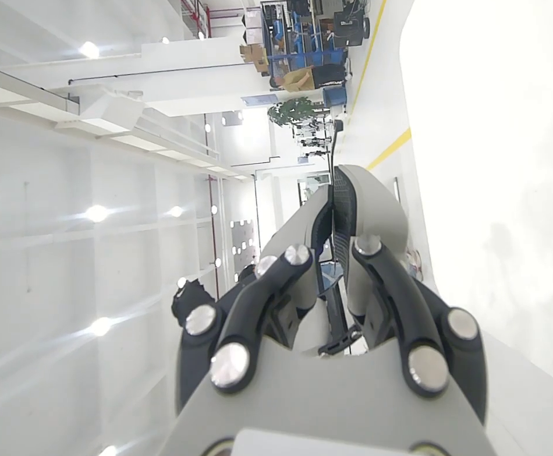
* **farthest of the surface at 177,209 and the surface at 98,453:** surface at 177,209
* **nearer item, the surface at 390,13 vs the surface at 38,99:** surface at 390,13
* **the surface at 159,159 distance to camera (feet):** 22.5
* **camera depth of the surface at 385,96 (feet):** 8.6
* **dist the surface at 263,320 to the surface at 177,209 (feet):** 24.7
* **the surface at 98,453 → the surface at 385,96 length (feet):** 21.4
